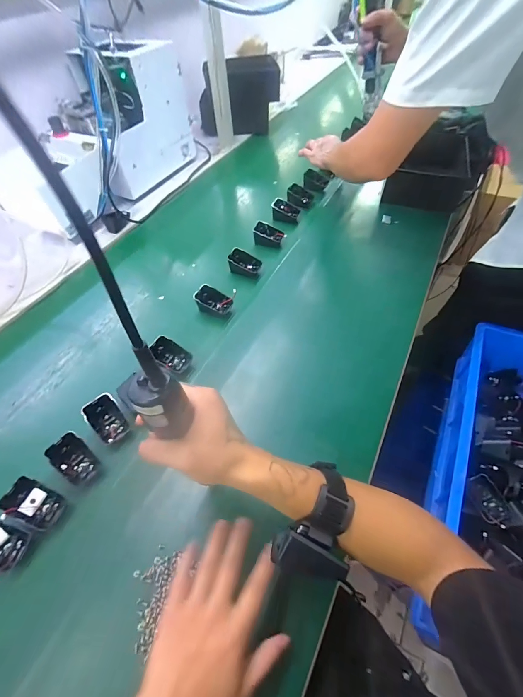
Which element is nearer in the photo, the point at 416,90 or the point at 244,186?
the point at 416,90

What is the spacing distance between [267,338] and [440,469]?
46.4 cm

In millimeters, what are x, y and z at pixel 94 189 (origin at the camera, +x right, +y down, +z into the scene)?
(-384, -366, 738)

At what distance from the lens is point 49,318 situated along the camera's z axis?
2.054 feet

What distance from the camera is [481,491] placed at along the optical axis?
55.5 cm

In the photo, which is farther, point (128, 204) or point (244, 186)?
point (244, 186)

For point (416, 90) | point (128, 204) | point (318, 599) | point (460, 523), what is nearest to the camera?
point (318, 599)

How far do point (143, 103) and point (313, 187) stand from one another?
1.542 feet

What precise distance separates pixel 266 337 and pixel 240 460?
351 mm

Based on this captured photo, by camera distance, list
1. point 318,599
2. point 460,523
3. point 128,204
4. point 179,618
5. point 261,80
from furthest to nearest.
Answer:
point 261,80 → point 128,204 → point 460,523 → point 318,599 → point 179,618

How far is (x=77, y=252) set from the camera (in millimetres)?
722

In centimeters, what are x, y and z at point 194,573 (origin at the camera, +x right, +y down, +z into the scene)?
(-6.6, 22.2, 31.8)

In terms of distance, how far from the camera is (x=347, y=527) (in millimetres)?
296

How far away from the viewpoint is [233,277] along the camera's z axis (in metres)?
0.689

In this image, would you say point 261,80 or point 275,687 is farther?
point 261,80

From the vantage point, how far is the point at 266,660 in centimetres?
29.6

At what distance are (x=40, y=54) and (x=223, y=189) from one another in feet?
1.606

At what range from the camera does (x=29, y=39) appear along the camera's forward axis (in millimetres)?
715

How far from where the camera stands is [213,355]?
56.8cm

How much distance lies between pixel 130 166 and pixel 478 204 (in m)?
1.139

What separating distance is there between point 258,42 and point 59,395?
61.21 inches

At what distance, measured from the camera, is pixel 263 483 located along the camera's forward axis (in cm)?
29.5

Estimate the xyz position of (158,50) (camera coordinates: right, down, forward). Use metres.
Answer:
(-0.246, -0.712, 0.766)
